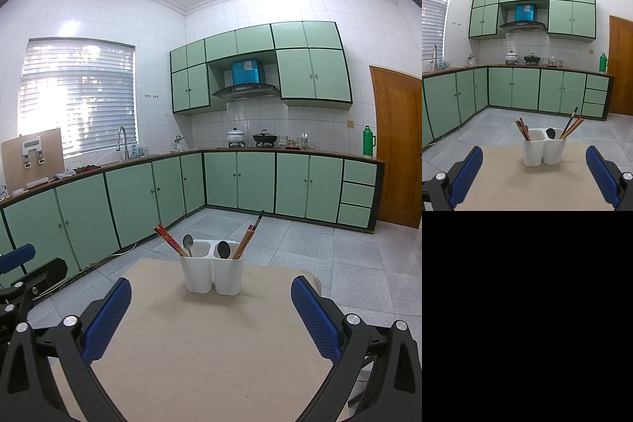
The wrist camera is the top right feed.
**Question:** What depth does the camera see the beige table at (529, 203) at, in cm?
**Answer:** The camera is 31.6 cm from the beige table at (529, 203).

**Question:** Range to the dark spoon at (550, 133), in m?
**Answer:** 0.477 m or so.

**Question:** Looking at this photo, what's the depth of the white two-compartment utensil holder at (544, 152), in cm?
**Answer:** The white two-compartment utensil holder at (544, 152) sits about 46.0 cm away.

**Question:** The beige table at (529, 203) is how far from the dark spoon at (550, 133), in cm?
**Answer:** Best guess: 24.9 cm.

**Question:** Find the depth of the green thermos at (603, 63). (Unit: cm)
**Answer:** 200.4 cm from the camera.

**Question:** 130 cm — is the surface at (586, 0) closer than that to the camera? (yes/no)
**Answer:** no

